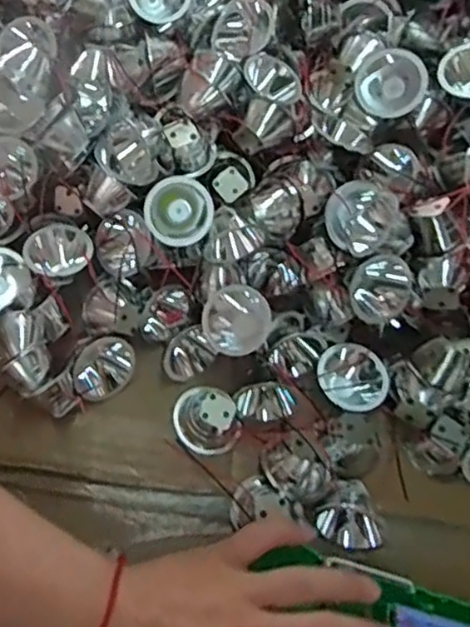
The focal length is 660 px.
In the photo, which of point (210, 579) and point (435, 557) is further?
point (435, 557)

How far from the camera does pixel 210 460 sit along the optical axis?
1.427 feet

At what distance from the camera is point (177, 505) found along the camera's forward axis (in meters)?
0.42

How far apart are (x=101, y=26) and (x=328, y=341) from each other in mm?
261

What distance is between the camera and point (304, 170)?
1.477ft

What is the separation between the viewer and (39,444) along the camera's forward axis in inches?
16.09

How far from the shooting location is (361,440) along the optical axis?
43.0 centimetres

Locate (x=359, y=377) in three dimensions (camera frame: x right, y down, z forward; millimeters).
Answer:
(75, 38, 452)

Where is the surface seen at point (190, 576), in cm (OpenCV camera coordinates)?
(-2.7, 13.3, 36.2)

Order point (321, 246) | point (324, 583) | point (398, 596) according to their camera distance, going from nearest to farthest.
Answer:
point (324, 583), point (398, 596), point (321, 246)

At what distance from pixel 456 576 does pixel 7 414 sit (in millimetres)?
277

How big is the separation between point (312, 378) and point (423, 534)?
0.350 ft

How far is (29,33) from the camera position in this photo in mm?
394

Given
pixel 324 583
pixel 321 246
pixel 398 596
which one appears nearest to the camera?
pixel 324 583

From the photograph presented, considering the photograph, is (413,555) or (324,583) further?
(413,555)

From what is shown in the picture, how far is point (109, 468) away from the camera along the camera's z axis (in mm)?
417

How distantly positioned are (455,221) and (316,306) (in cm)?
10.1

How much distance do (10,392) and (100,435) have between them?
0.06 meters

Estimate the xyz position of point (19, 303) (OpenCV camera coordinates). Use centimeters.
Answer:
(-13.6, -0.7, 40.0)

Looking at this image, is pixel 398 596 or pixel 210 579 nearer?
pixel 210 579

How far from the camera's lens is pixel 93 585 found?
1.127 ft

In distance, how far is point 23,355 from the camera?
389 millimetres

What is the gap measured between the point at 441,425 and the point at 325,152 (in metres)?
0.18
